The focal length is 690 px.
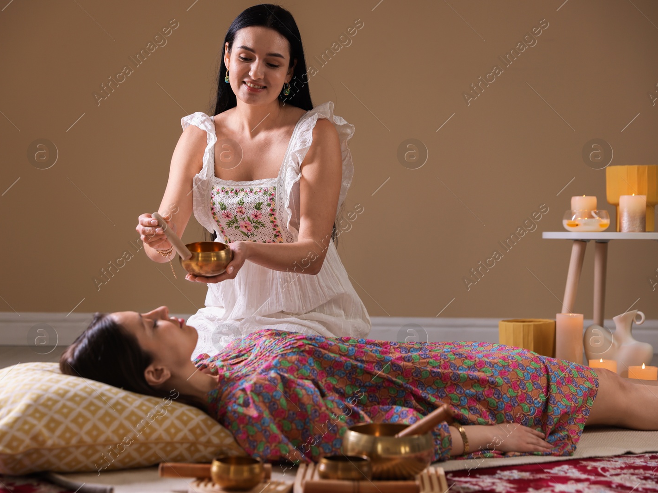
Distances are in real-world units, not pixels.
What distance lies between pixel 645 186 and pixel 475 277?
1100 millimetres

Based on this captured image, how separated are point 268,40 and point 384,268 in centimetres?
189

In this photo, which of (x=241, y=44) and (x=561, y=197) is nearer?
(x=241, y=44)

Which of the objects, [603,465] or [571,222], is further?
[571,222]

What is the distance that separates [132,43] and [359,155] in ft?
4.48

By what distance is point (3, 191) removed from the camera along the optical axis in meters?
3.78

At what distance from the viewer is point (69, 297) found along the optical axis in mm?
3798

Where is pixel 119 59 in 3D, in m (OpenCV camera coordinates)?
(-1.13, -1.01, 3.72)

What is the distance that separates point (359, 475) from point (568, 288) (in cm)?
186

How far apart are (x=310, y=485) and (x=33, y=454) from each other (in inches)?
23.4

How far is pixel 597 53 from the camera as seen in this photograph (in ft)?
11.9

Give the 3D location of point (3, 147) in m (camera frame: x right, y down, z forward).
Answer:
(-1.78, -0.54, 3.76)

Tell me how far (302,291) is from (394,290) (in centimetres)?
165

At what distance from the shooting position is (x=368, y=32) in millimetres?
3692

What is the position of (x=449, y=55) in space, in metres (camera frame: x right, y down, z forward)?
(0.63, -1.01, 3.67)

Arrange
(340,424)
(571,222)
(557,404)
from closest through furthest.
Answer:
(340,424) → (557,404) → (571,222)

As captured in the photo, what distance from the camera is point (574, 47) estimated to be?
363cm

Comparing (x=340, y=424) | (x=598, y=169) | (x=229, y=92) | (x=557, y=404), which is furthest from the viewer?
(x=598, y=169)

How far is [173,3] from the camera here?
3.72m

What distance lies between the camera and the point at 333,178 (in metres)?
2.14

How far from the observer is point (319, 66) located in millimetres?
3711

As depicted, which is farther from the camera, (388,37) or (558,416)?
(388,37)

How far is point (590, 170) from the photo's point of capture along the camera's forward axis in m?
3.63
